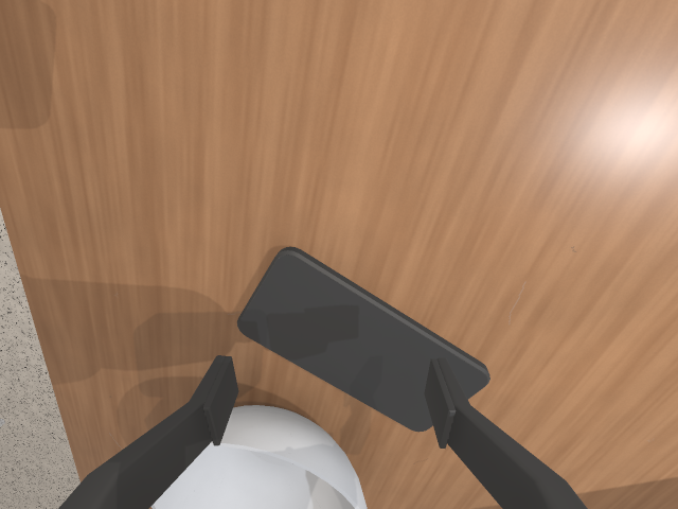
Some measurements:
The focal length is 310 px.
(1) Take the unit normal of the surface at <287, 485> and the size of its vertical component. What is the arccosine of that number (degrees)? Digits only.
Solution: 36
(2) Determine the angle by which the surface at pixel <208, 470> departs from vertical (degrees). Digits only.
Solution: 42
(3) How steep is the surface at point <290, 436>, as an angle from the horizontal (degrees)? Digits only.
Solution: 71
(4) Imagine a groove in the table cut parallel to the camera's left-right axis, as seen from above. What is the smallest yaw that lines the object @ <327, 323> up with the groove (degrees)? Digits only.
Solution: 32
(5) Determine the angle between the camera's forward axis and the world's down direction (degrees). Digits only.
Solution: 26
